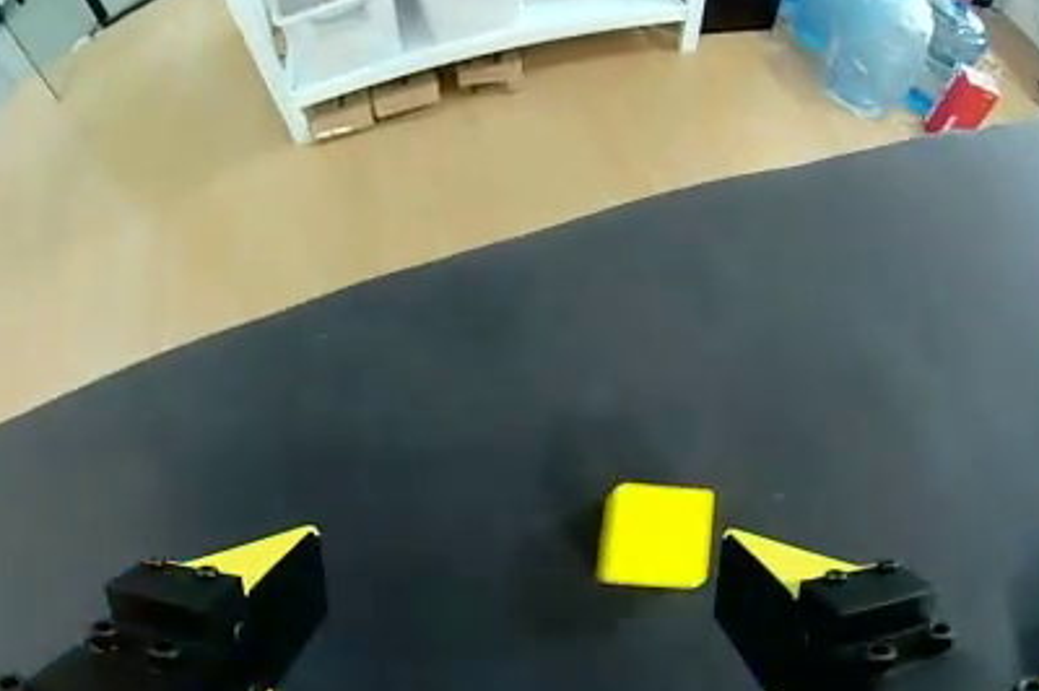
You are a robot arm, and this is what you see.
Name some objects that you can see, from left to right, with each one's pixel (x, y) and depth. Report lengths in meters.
1. cardboard box: [349, 115], 1.275 m
2. cardboard box: [416, 92], 1.278 m
3. cardboard box: [502, 71], 1.289 m
4. yellow cube: [650, 536], 0.153 m

